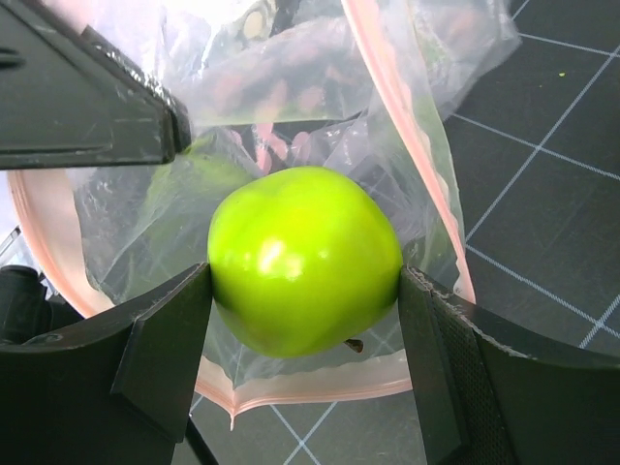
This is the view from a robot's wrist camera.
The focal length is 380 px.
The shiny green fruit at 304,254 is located 2.8 cm from the end effector's fingertips.
